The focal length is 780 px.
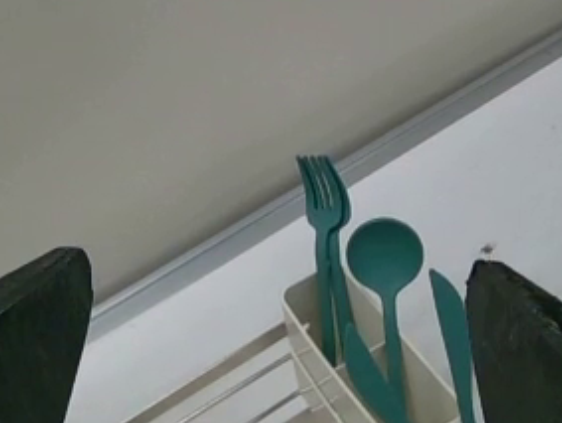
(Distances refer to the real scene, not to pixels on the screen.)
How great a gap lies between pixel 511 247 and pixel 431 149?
14.4cm

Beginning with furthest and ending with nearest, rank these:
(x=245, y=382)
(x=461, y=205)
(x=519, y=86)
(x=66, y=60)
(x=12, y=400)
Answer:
(x=519, y=86) > (x=461, y=205) > (x=245, y=382) > (x=66, y=60) > (x=12, y=400)

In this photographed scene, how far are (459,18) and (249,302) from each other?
353 millimetres

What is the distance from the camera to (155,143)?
674 millimetres

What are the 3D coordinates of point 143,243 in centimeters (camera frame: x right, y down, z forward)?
(-12.7, 2.9, 73.5)

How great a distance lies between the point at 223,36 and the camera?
64.6 cm

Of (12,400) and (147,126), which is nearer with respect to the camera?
(12,400)

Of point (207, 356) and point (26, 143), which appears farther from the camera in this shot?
point (207, 356)

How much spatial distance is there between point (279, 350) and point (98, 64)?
271mm

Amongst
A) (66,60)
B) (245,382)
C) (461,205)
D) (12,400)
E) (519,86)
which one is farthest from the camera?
(519,86)

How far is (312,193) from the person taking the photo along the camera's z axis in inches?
18.22

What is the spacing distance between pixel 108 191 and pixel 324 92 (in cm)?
22.2

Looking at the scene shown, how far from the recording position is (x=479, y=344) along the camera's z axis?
0.136 meters

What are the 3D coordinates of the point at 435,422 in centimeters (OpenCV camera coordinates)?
(8.4, 11.3, 42.1)

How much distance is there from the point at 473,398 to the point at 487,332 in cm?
29.8

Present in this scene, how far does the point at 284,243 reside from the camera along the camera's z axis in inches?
28.82

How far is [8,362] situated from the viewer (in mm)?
112

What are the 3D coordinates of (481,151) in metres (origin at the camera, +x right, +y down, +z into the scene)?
(0.195, -0.058, 0.751)

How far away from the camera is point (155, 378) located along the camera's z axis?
66.3 cm

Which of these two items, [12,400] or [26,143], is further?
[26,143]

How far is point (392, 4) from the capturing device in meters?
0.717

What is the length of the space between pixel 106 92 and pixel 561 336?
1.835 feet

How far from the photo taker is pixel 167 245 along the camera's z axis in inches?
29.56
